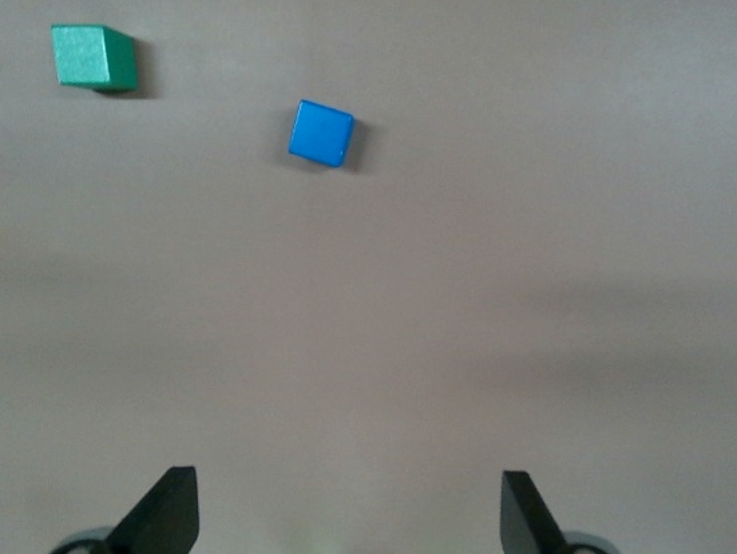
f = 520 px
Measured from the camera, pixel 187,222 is 21.8 inches away.
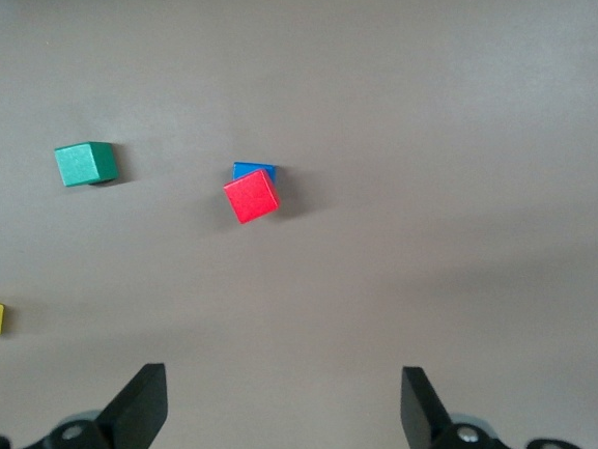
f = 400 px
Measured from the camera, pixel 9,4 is 21.4 inches away.
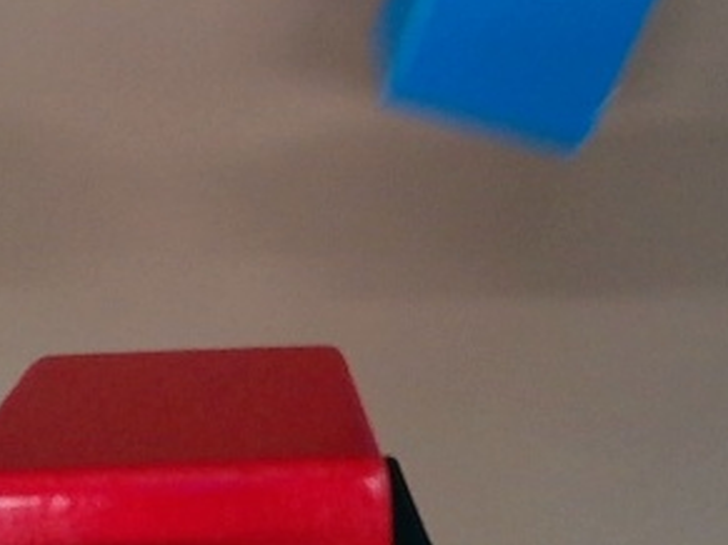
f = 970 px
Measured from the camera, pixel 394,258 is 11.7 inches away.
